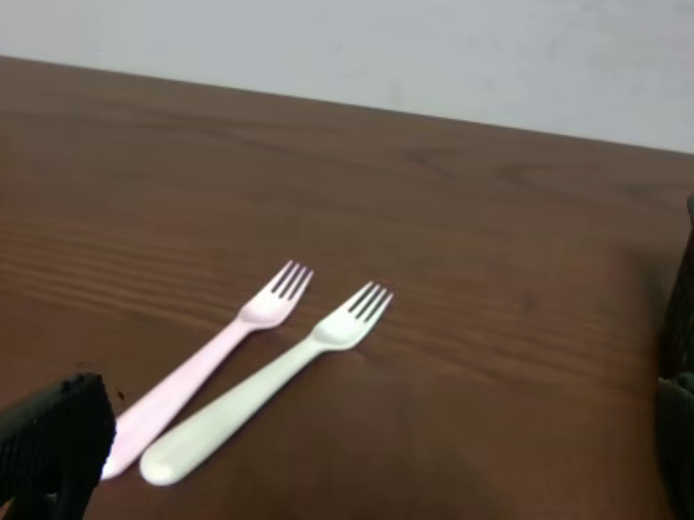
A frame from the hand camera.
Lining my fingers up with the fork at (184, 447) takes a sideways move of 8.4 cm to the left.
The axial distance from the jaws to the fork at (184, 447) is 11.2 cm.
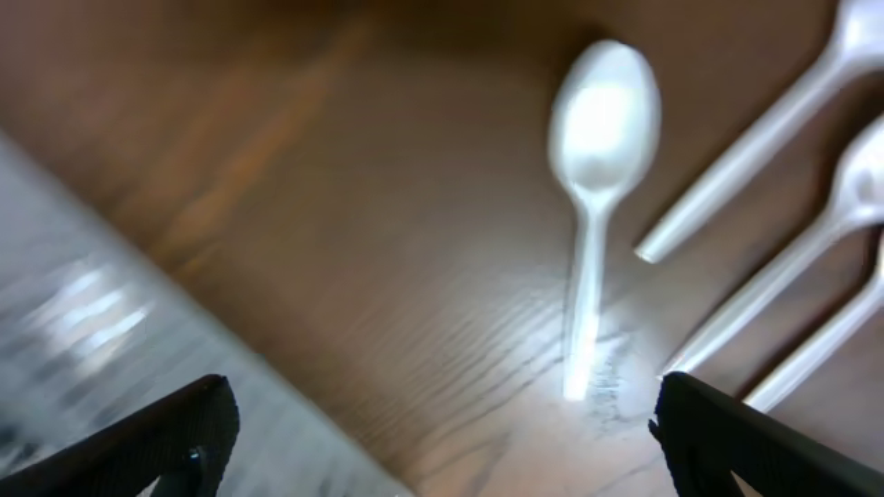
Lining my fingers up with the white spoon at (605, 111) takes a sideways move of 6.6 cm to the right.
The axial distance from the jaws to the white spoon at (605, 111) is 11.4 cm.
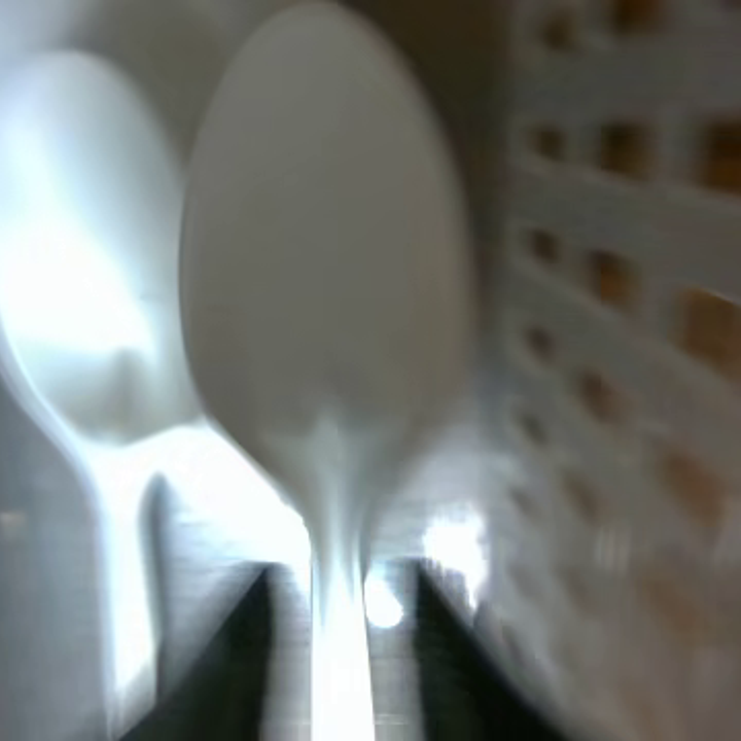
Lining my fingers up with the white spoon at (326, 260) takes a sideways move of 0.1 cm to the left.
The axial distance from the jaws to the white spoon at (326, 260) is 3.8 cm.
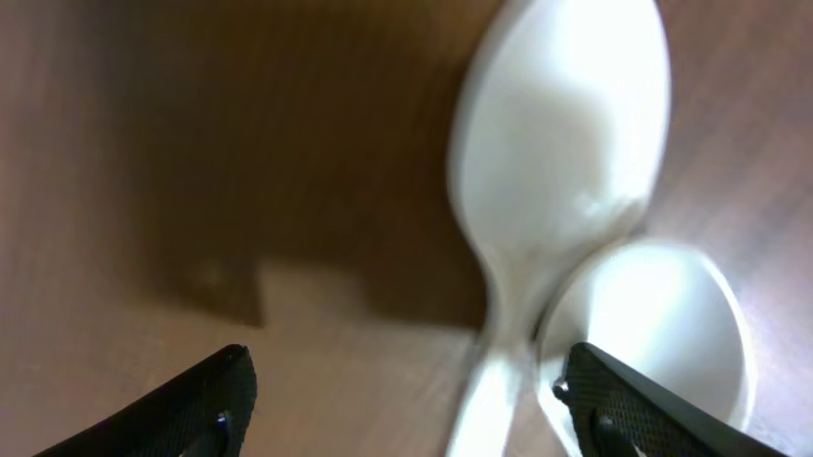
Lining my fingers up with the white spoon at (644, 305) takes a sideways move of 5.4 cm to the right.
